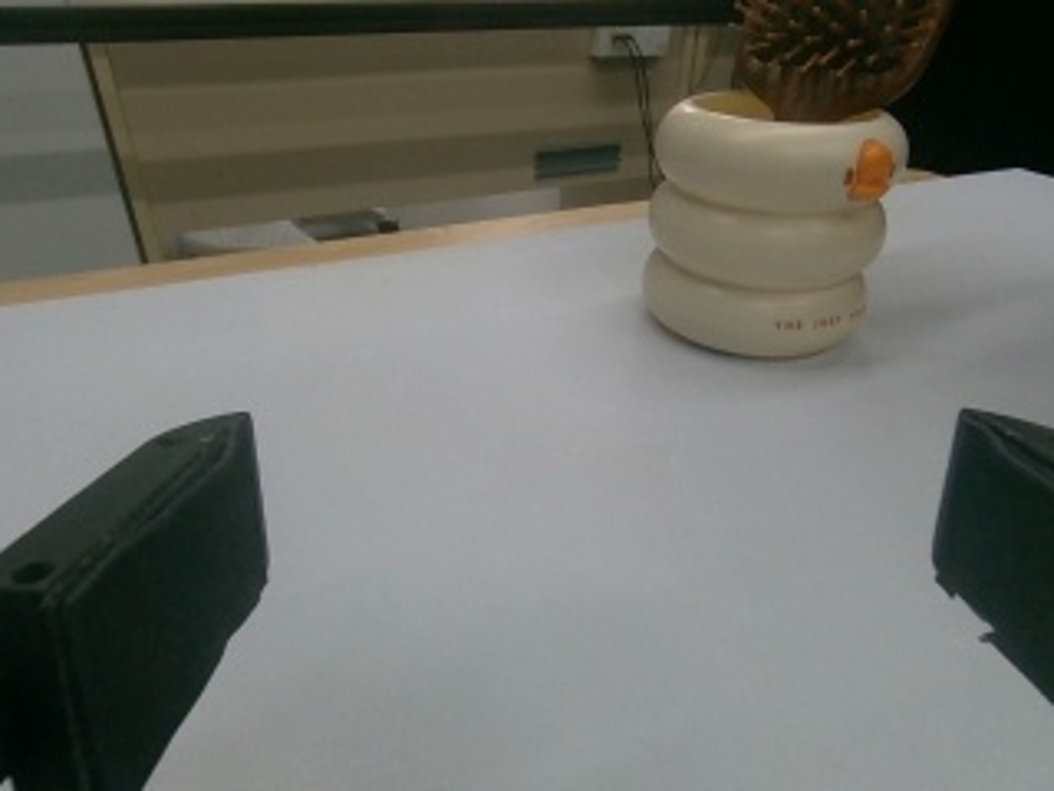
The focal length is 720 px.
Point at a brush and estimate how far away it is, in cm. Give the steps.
Position in the image: (831, 57)
Endpoints: (736, 60), (927, 60)
Apparent size = 927 - 736 = 191 px
Actual size ~ 7.5 cm
Distance = focal length * actual size / apparent size = 720 * 7.5 / 191 = 28.3 cm
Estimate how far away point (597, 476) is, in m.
0.245
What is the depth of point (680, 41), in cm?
153.4
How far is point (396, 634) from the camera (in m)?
0.187
